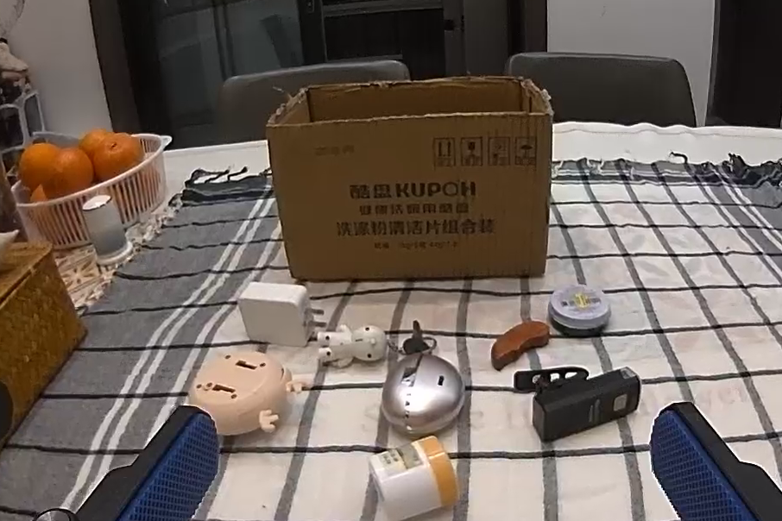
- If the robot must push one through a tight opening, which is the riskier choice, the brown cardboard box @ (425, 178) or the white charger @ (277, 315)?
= the brown cardboard box
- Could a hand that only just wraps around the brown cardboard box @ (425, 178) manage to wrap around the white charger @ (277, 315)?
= yes
